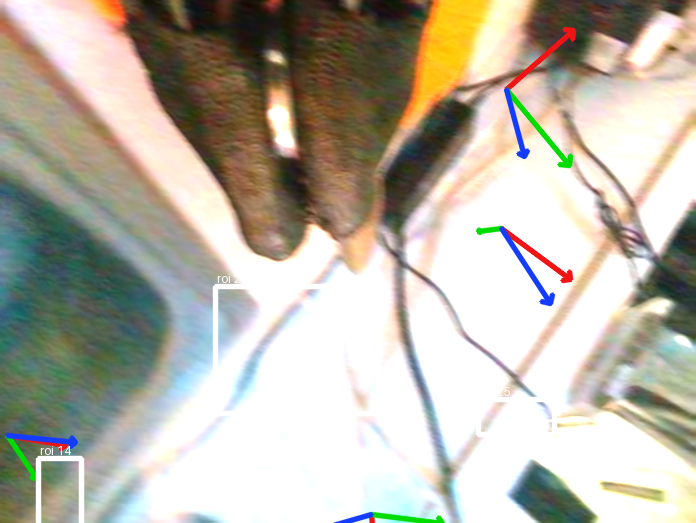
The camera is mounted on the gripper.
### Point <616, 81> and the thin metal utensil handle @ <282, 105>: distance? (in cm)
around 59cm

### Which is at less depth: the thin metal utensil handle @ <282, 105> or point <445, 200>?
the thin metal utensil handle @ <282, 105>

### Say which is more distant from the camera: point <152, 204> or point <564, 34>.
point <564, 34>

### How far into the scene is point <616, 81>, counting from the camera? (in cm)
around 54cm

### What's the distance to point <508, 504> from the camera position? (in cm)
around 44cm

